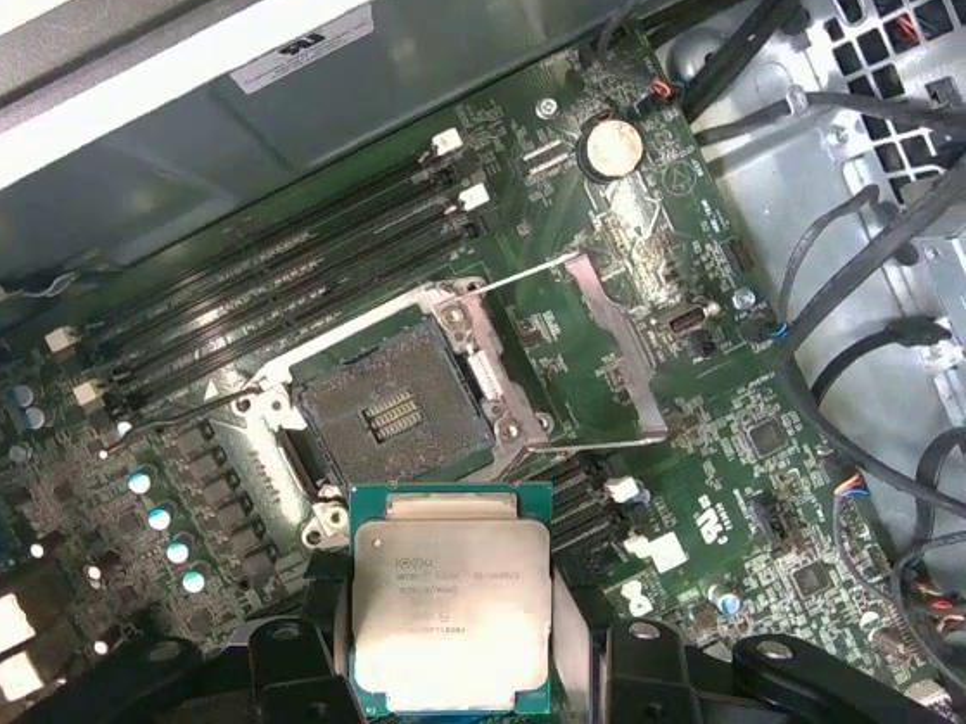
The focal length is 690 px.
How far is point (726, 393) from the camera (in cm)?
25.6
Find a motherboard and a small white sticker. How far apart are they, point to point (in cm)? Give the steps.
Motherboard: at (514, 291), depth ≈ 25.2 cm
Small white sticker: at (272, 71), depth ≈ 13.9 cm
Difference in the image plane ≈ 7.7 cm
Depth difference = 25.2 − 13.9 = 11.3 cm
Straight-line distance = √(difference in the image plane² + depth difference²) = √(7.7² + 11.3²) = 13.7 cm
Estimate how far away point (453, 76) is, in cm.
22.0
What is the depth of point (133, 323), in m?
0.25
